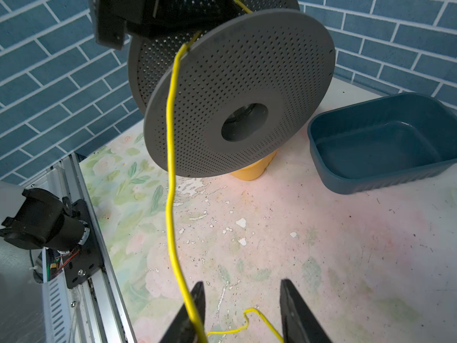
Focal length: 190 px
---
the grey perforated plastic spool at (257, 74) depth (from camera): 0.155 m.
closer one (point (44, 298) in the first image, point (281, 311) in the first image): Point (281, 311) in the first image.
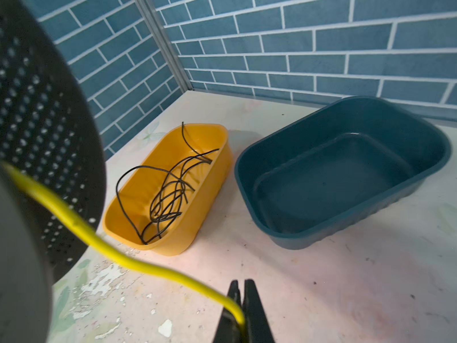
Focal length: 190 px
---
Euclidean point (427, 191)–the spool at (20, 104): 0.381 m.
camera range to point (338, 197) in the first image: 0.356 m.
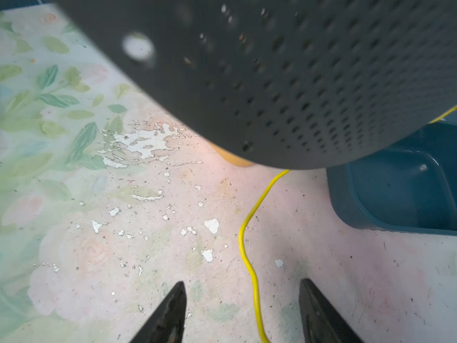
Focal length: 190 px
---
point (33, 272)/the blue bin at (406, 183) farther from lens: The blue bin at (406, 183).
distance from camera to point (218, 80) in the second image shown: 0.642 m.
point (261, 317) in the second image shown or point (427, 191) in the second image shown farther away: Point (427, 191) in the second image shown.
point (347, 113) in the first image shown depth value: 0.392 m.
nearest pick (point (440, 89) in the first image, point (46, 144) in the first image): Point (440, 89) in the first image.
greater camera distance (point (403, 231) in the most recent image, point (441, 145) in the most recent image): Point (441, 145) in the most recent image.
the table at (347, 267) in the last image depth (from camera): 0.253 m.
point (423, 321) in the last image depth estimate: 0.234 m.
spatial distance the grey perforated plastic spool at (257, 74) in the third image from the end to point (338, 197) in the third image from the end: 0.301 m.
